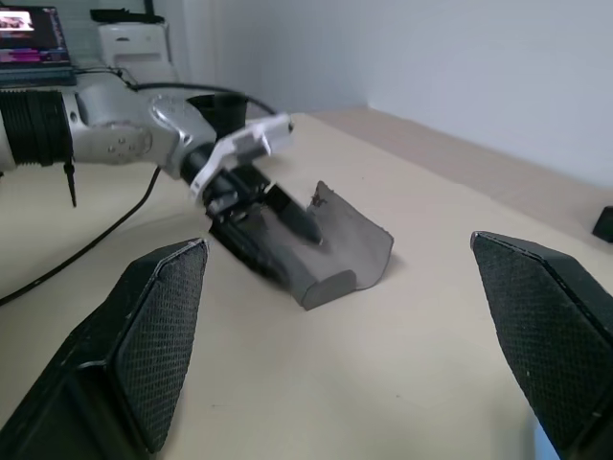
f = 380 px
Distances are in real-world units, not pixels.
Between pixel (x=146, y=123) and pixel (x=207, y=201), what's the distance? 3.4 in
How far from the camera would you say pixel (x=42, y=303) is? 12.6 in
Is the distance from the camera to pixel (x=207, y=201) smaller than the distance from the camera to pixel (x=179, y=288)? no
Pick the farther one: pixel (x=178, y=299) or pixel (x=146, y=123). pixel (x=146, y=123)
I'd like the distance from the camera to pixel (x=166, y=257). 3.2 in
